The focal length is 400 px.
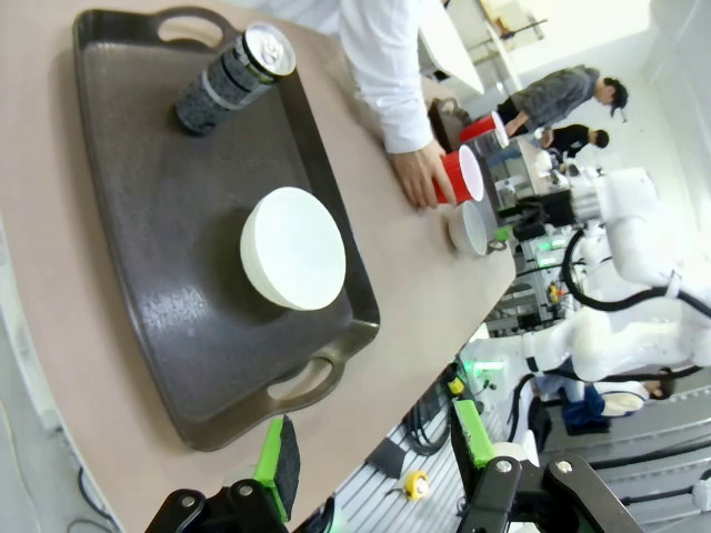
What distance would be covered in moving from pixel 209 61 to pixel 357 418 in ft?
1.50

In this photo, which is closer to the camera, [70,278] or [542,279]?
[70,278]

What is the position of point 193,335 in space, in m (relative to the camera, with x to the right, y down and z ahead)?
(-0.129, 0.051, 0.322)

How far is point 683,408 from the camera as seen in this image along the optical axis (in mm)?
2759

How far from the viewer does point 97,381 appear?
0.806 ft

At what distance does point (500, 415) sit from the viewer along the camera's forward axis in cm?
124.1

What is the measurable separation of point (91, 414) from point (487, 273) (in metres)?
0.97

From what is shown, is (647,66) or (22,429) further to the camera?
(647,66)

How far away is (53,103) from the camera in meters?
0.24

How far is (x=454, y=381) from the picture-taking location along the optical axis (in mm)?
993

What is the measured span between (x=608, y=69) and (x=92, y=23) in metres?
4.37

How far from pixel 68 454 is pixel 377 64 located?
1.923 feet

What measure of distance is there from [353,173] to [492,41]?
3.42 metres

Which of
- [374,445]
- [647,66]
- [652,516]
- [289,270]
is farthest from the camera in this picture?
[647,66]

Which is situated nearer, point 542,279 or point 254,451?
point 254,451

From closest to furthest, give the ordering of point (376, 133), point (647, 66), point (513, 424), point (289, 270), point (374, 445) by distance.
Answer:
point (289, 270)
point (374, 445)
point (376, 133)
point (513, 424)
point (647, 66)

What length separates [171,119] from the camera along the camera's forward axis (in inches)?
13.26

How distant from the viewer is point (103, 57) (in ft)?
0.92

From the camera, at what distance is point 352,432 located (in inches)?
18.48

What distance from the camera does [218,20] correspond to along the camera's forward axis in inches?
15.69

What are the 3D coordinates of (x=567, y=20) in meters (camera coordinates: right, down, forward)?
(2.023, -2.341, 2.781)

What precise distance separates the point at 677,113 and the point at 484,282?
3.74 meters

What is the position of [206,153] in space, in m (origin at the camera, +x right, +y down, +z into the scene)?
(-0.137, -0.118, 0.365)
